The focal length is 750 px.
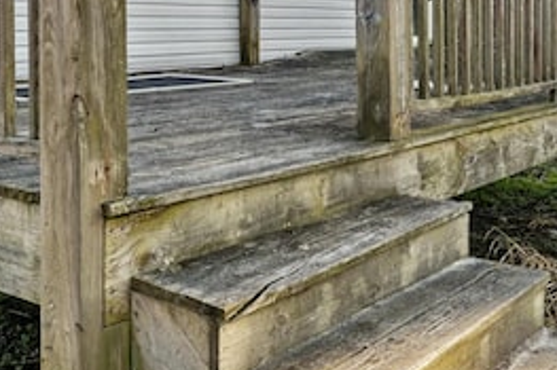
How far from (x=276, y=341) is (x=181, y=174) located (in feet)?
1.91

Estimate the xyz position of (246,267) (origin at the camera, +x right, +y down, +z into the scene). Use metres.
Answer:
(-0.08, 0.19, 1.81)

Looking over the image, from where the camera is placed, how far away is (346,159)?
233cm

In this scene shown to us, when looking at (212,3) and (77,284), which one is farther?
(212,3)

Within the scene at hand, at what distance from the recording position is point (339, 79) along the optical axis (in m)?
5.93

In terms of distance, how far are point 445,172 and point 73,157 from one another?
5.71ft

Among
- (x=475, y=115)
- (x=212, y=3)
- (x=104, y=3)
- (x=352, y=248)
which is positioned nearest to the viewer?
(x=104, y=3)

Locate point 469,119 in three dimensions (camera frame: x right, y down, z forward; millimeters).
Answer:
(813, -287, 3205)

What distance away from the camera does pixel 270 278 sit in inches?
68.3

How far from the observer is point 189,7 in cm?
701

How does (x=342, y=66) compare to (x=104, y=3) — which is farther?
(x=342, y=66)

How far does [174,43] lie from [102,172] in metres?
5.52

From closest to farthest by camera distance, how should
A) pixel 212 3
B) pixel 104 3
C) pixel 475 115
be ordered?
pixel 104 3, pixel 475 115, pixel 212 3

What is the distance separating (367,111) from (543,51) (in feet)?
5.07

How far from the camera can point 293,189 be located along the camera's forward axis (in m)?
2.16

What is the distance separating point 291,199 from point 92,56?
0.81 m

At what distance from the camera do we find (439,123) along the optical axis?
3.09m

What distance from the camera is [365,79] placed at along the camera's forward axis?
2.60 meters

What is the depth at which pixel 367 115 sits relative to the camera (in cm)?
260

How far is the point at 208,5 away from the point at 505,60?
14.4 feet

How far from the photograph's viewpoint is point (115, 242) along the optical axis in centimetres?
167

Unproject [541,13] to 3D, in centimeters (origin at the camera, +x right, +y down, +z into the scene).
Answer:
(129, -85, 365)
